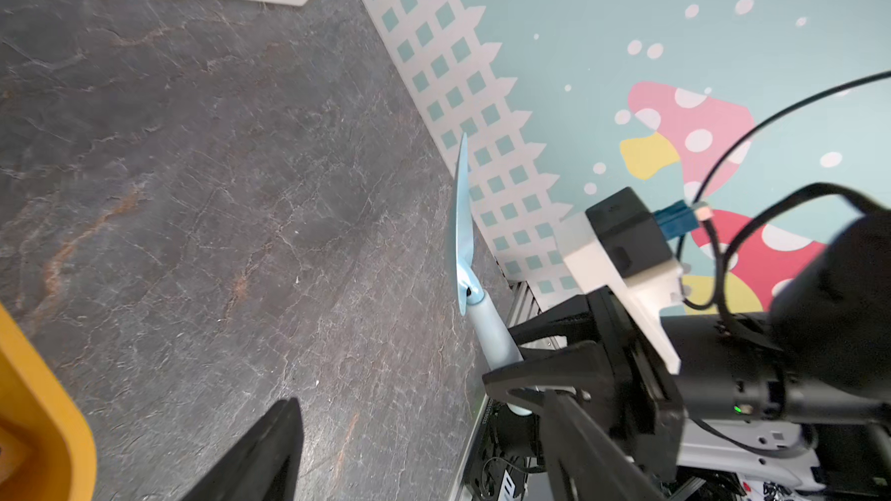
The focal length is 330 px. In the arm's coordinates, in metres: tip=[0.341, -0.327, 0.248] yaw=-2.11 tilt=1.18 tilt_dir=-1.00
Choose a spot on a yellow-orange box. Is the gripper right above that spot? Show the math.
Yellow-orange box: at (37, 382)
Where the gripper would land: (173, 428)
Error right in the image ≈ -0.077 m
Error up in the image ≈ 0.017 m
Image right, in the arm's axes = (cos(yaw), sin(yaw)) = (cos(-2.11), sin(-2.11)) = (-0.513, -0.858)
Image up, in the arm's axes = (-sin(yaw), cos(yaw)) = (0.858, -0.513)
Move = error right × image right + error up × image up = -0.077 × (-0.513, -0.858) + 0.017 × (0.858, -0.513) = (0.054, 0.057) m
New position = tip + move = (0.341, -0.327) + (0.054, 0.057) = (0.395, -0.270) m
Length of the move = √(0.054² + 0.057²) = 0.079 m
Lined up (within 0.02 m)? 0.079 ≥ 0.02, so no
